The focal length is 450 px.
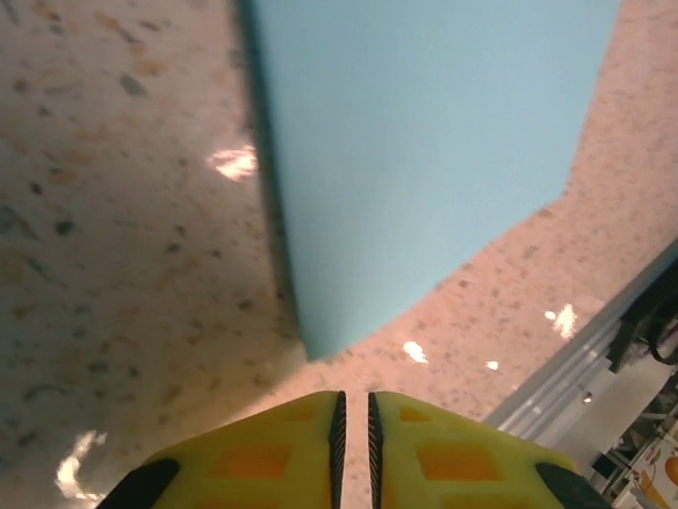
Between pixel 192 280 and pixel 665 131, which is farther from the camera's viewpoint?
pixel 665 131

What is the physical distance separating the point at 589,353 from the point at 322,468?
0.272 meters

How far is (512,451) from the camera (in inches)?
2.57

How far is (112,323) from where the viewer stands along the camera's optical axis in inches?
2.62

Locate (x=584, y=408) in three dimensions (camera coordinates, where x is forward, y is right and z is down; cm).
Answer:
(36.8, 20.3, 12.7)

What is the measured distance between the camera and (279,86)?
0.209 ft

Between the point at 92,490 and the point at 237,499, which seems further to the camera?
the point at 92,490

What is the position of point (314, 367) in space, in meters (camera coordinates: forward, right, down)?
(0.103, -0.006, 0.026)

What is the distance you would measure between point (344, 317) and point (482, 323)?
6.9 centimetres

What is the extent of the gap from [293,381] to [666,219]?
9.24 inches

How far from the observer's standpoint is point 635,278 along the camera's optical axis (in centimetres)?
25.7

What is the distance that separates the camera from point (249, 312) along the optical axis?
0.082m

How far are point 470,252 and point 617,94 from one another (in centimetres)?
6.6

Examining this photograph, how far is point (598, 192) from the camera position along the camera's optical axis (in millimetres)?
157

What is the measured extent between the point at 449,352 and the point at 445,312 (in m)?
0.023

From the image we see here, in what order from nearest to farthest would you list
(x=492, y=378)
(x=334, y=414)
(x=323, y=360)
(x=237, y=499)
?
(x=237, y=499)
(x=334, y=414)
(x=323, y=360)
(x=492, y=378)

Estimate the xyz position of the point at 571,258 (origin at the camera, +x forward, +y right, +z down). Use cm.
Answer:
(17.3, 9.0, 0.2)

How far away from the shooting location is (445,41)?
0.078 metres

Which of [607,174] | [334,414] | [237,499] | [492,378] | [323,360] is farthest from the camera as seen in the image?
[492,378]

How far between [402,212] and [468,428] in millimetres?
44

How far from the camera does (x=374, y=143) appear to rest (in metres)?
0.080

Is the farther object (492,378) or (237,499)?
(492,378)

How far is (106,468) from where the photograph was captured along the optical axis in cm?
8.0
